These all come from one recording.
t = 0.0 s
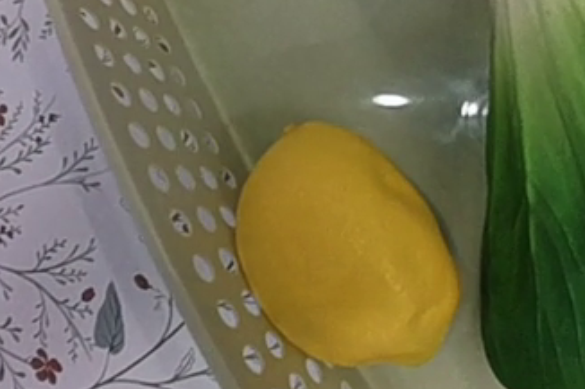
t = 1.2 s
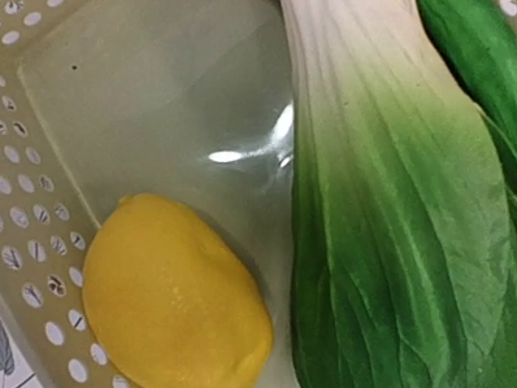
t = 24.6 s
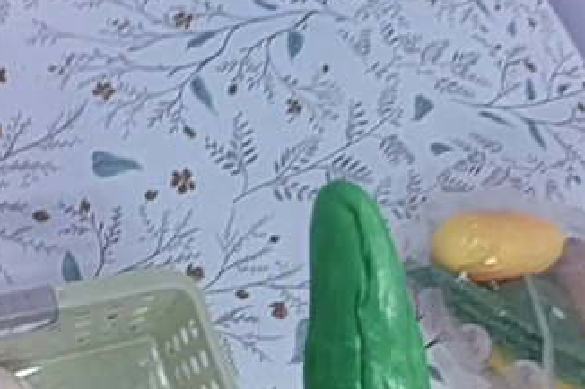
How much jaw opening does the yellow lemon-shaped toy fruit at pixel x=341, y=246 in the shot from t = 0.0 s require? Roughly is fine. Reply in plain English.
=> Measured across, the yellow lemon-shaped toy fruit at pixel x=341, y=246 in the shot from t = 0.0 s comes to 8 cm.
